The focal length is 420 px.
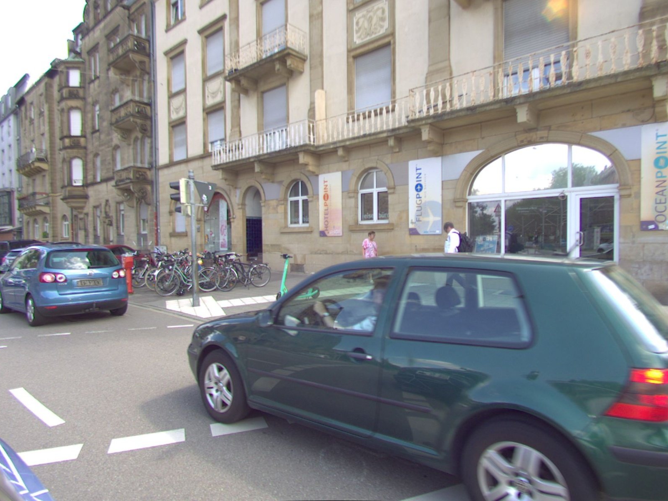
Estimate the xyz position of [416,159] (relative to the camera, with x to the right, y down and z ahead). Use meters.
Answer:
(2.50, -2.68, 12.56)

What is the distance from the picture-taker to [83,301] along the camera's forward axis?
765 centimetres

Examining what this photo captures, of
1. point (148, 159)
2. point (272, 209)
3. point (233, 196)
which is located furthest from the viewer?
point (148, 159)

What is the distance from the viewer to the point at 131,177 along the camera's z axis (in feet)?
78.2

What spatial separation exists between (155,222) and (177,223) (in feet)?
6.53

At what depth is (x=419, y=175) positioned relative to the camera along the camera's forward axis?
12.5 metres

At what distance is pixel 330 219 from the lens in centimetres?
1495

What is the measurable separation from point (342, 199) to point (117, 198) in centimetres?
1972

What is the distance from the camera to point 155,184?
23850mm

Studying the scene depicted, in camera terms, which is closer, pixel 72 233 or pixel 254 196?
pixel 254 196

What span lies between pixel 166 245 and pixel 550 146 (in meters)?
19.7

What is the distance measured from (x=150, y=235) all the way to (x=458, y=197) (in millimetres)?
19312

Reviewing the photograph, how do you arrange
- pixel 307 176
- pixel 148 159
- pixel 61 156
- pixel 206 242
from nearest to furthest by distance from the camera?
1. pixel 307 176
2. pixel 206 242
3. pixel 148 159
4. pixel 61 156

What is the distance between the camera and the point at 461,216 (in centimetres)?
1170

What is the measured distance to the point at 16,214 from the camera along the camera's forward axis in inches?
1828

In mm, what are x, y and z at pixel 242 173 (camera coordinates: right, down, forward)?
(-4030, -3303, 18416)

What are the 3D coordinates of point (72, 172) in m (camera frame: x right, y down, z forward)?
(-19.66, -5.73, 31.38)

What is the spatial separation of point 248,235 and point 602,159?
540 inches

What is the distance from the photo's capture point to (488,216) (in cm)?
1597

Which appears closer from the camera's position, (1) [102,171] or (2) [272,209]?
(2) [272,209]

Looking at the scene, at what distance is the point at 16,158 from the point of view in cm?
4634

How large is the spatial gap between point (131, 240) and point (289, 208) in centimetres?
1451

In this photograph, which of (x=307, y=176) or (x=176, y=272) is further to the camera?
(x=307, y=176)
